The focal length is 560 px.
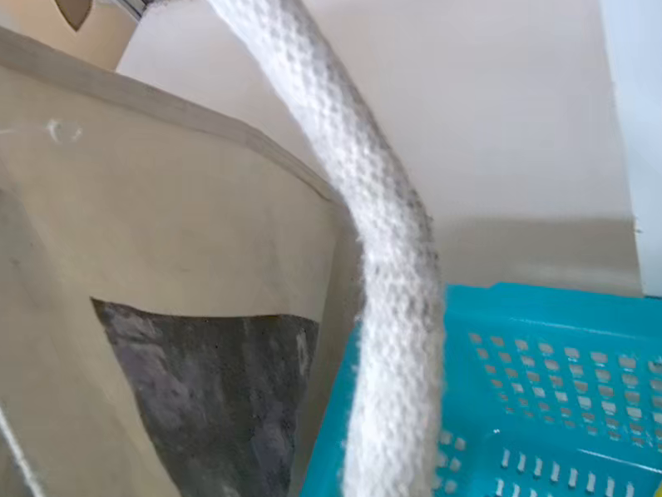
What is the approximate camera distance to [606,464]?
264 mm

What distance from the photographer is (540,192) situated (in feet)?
1.145

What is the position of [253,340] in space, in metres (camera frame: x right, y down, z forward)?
(-0.034, 0.040, 0.263)

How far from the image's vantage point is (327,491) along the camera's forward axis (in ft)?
0.766

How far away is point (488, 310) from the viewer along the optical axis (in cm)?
22.3

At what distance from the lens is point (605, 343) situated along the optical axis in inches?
7.83

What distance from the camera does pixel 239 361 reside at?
25.1 centimetres

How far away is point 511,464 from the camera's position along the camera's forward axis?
11.38 inches

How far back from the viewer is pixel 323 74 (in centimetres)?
7.9

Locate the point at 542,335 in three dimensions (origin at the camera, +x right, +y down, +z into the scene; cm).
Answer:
(8.6, 3.3, 21.5)

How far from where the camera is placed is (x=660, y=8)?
0.297ft
